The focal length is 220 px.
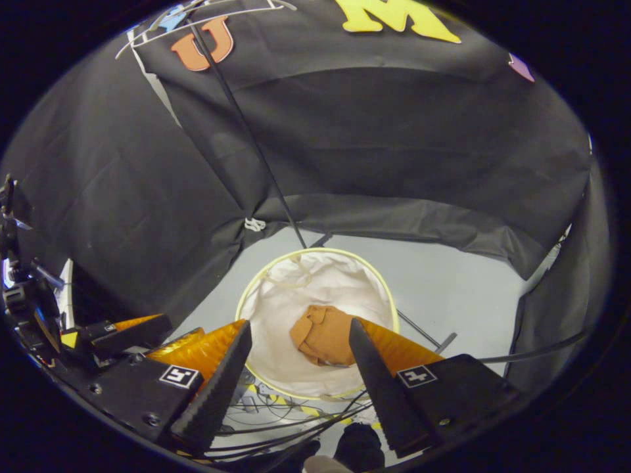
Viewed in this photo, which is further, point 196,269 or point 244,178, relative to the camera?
point 196,269

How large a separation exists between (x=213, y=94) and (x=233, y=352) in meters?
0.84

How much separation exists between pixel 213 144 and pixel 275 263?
0.64m

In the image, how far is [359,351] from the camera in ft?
0.39

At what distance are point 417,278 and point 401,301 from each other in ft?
0.39

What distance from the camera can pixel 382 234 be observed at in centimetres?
87.6

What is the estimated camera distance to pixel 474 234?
2.309 feet

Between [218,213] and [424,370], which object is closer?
[424,370]

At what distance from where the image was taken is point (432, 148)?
1.826ft

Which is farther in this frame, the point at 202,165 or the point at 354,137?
the point at 202,165

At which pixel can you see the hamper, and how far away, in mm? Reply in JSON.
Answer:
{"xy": [279, 315], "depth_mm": 486}

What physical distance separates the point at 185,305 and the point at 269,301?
851 mm

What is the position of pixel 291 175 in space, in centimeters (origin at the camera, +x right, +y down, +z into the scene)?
(-9.0, -26.7, 78.4)

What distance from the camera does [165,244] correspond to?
2.874 ft

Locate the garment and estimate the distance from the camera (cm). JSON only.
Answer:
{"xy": [325, 335], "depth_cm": 46.8}

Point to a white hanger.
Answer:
(206, 13)

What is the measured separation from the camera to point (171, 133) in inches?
23.77

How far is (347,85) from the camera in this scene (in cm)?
46.1

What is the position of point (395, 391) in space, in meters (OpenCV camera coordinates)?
(0.035, 0.073, 0.061)

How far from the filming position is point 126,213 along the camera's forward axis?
2.214ft
